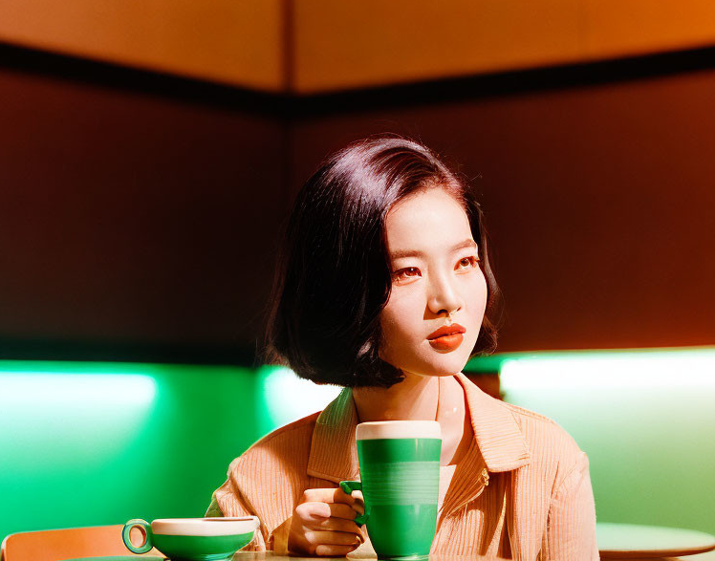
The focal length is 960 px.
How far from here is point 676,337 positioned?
116 inches

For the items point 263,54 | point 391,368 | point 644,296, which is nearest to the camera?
point 391,368

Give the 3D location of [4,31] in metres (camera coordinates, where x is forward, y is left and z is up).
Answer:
(3.00, 1.11, 0.78)

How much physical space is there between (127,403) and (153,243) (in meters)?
0.56

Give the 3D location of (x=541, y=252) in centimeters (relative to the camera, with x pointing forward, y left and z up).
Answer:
(314, -60, 9)

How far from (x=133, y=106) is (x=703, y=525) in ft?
7.48

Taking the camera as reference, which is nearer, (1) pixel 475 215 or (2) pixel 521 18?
(1) pixel 475 215

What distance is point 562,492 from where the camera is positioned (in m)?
1.27

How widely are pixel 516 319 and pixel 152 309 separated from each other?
1.24 metres

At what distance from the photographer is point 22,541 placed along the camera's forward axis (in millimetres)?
2035

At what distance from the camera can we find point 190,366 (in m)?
3.44

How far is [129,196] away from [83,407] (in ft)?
2.38

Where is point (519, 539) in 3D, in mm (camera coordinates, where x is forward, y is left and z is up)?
(1231, -208, -333)

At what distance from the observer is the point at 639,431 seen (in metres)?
3.02

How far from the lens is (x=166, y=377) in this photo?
133 inches

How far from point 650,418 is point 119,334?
1.74m

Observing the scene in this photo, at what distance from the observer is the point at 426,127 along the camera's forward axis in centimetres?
334

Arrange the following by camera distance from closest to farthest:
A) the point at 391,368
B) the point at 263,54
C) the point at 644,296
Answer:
the point at 391,368
the point at 644,296
the point at 263,54

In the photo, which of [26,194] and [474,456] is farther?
[26,194]

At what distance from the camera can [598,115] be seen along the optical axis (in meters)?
3.11

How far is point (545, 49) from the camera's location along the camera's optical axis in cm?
319

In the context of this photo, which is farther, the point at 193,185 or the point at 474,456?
the point at 193,185

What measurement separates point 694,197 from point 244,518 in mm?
2249
